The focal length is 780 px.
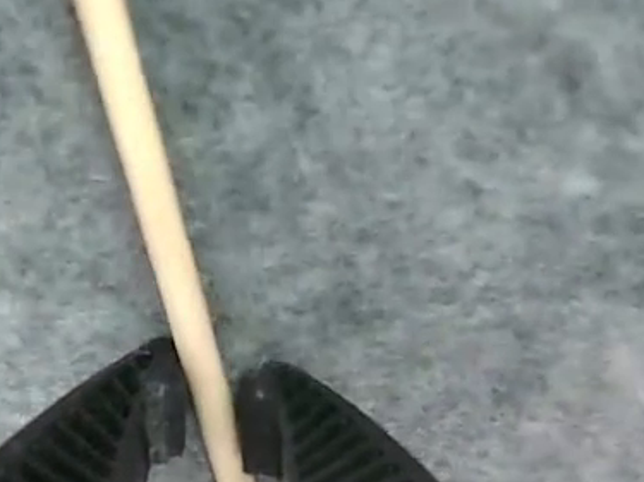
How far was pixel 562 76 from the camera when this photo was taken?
11.1 centimetres

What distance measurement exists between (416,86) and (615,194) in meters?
0.034

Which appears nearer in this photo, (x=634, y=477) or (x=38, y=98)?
(x=38, y=98)

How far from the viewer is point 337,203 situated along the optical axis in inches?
4.62

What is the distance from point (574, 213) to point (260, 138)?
1.89 inches

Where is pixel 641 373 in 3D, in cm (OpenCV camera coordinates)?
(5.1, 2.1, 13.4)

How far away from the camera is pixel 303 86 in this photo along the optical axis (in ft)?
0.359

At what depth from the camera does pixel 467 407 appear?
0.441ft

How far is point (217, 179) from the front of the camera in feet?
0.376

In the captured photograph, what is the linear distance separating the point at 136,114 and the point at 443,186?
0.046 m

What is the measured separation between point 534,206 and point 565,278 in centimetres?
1.4

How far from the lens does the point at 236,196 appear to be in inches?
4.56

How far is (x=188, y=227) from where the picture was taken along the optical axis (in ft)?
0.387

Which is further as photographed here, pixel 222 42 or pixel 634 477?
pixel 634 477

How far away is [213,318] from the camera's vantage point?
125mm

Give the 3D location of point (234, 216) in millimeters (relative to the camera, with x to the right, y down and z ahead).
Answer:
(-13, -4, 117)

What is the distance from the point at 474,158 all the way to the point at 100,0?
57 millimetres

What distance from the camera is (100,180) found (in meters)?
0.115

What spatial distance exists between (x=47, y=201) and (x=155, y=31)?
0.104 ft

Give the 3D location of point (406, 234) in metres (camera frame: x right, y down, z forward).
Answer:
(0.013, -0.001, 0.120)
